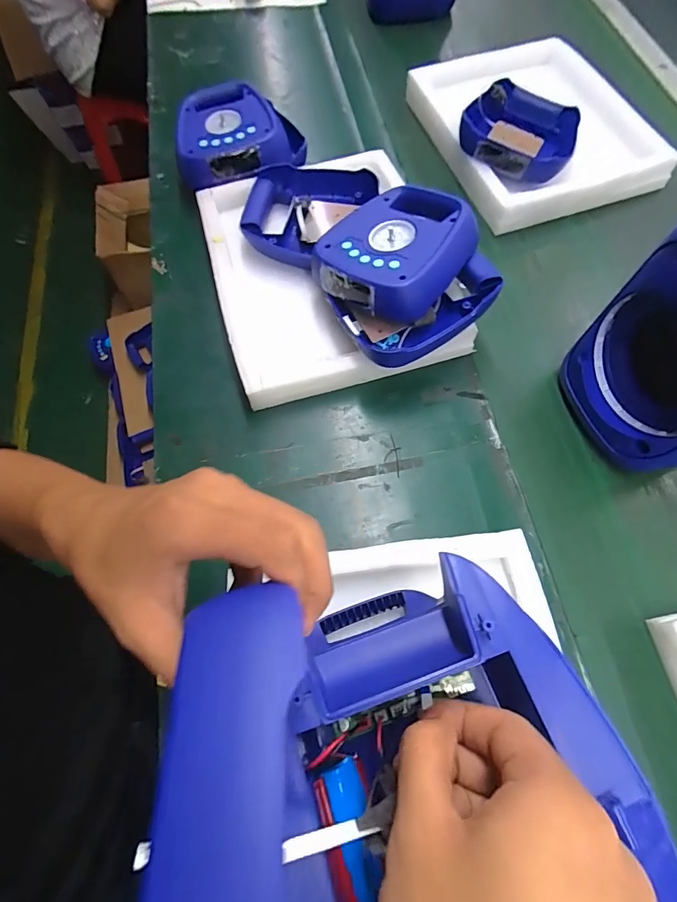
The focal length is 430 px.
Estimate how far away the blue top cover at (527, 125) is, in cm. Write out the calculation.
Endpoints: (463, 110), (571, 156)
True size ≈ 17.7 cm
Size in pixels = √((571 - 463)² + (156 - 110)²) = 117 px
Distance = focal length · true size / size in pixels = 430 · 17.7 / 117 = 65.1 cm
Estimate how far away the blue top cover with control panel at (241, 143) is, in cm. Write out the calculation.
Endpoints: (178, 170), (305, 139)
True size ≈ 18.8 cm
Size in pixels = √((305 - 178)² + (170 - 139)²) = 131 px
Distance = focal length · true size / size in pixels = 430 · 18.8 / 131 = 61.7 cm
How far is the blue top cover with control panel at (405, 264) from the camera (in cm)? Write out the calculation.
Endpoints: (441, 191), (351, 303)
True size ≈ 16.3 cm
Size in pixels = √((441 - 351)² + (303 - 191)²) = 144 px
Distance = focal length · true size / size in pixels = 430 · 16.3 / 144 = 48.7 cm
